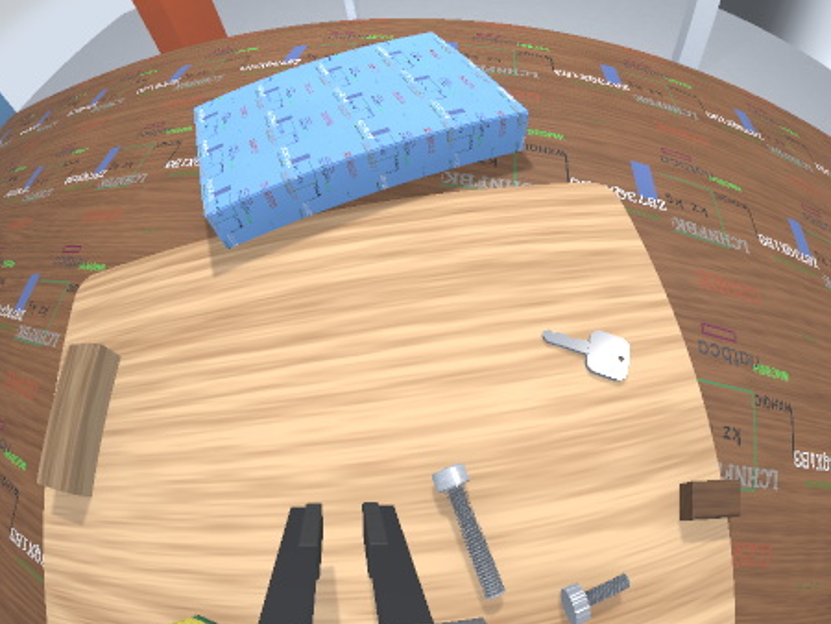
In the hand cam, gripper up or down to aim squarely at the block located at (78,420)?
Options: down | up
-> up
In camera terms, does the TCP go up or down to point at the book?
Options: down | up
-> up
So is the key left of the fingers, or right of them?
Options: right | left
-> right
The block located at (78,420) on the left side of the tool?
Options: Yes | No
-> Yes
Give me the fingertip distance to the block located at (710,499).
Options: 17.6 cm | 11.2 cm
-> 17.6 cm
